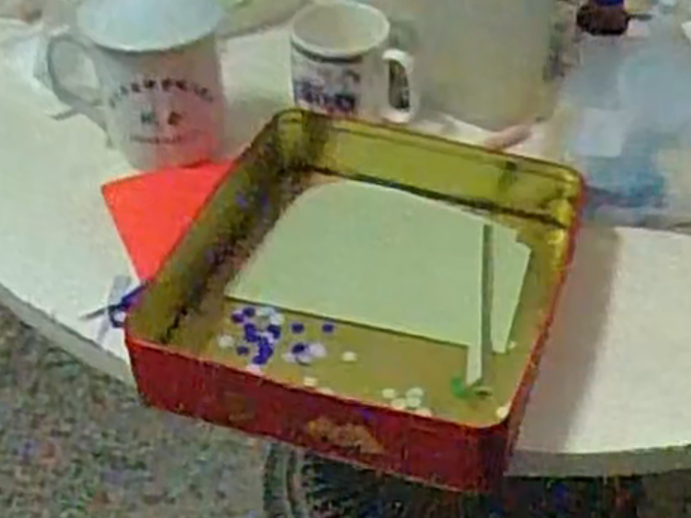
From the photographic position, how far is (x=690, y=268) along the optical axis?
29.31 inches

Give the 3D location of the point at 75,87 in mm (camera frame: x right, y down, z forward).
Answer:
(-202, -128, 829)

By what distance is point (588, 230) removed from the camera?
0.749 m

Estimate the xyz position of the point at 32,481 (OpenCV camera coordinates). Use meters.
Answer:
(-0.440, 0.315, 1.496)

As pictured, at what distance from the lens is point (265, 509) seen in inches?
55.15

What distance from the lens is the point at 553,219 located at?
765mm

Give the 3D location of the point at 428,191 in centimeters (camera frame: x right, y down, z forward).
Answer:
(6.3, -5.0, 78.8)

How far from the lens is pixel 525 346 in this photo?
0.697 meters

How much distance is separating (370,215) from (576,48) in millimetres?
243

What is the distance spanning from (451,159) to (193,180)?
19.7 cm

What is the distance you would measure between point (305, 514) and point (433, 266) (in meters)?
0.730

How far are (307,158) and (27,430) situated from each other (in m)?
0.935

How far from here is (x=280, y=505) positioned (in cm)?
138.6

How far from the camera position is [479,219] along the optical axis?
768 mm

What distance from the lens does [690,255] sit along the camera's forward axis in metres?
0.753

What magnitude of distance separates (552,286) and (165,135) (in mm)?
306

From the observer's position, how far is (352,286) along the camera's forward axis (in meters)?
0.720
